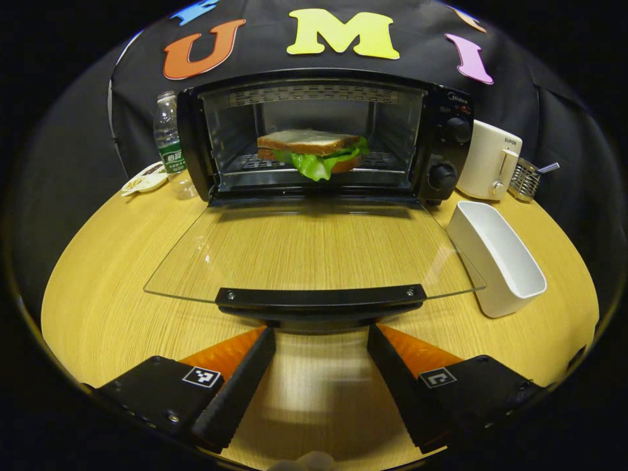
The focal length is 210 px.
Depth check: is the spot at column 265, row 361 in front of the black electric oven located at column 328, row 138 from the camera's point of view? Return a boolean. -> True
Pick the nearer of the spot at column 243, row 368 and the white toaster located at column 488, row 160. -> spot at column 243, row 368
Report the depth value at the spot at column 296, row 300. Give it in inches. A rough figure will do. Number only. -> 5
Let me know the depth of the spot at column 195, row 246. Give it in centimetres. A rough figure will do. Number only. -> 22
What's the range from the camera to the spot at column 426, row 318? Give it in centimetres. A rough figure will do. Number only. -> 14
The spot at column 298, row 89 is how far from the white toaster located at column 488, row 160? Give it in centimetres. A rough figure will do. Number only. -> 31
